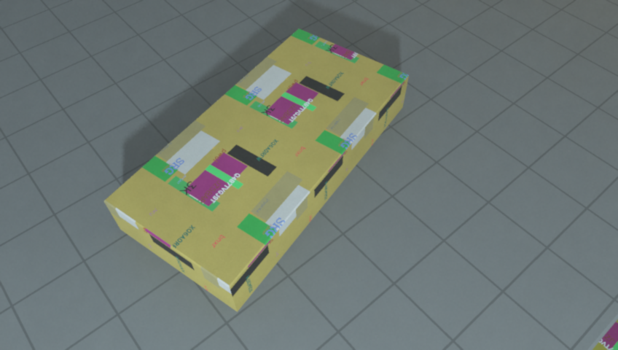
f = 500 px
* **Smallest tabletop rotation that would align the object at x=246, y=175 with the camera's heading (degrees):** 36
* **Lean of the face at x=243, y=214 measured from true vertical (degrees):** 90
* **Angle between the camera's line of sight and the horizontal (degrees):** 53
